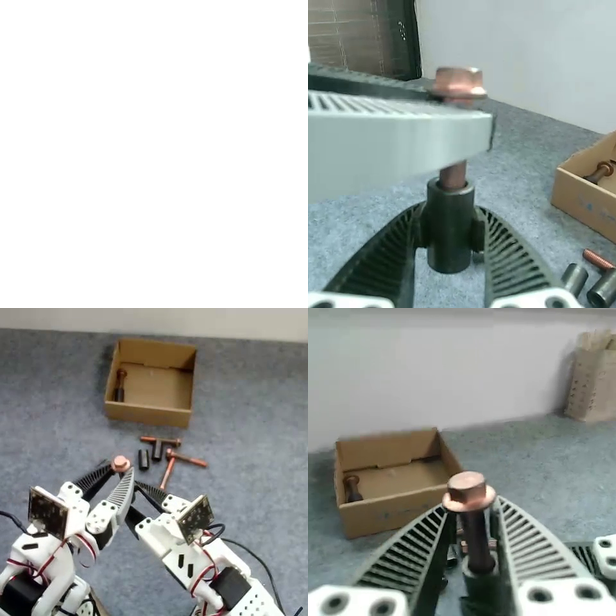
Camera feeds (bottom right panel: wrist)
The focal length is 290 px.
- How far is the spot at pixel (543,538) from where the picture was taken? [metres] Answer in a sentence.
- The distance from the camera to the spot at pixel (543,538) is 0.098 metres.
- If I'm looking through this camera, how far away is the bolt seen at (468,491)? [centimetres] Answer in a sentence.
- In this image, the depth of the bolt seen at (468,491) is roughly 11.3 centimetres.
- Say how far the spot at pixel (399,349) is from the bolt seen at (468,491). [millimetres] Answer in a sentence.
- The 3D distance between the spot at pixel (399,349) and the bolt seen at (468,491) comes to 410 millimetres.
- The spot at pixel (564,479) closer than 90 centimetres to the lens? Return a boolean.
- true
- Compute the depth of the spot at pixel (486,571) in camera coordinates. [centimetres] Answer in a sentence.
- The spot at pixel (486,571) sits 12.4 centimetres from the camera.
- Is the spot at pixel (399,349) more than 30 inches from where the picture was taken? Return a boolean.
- false
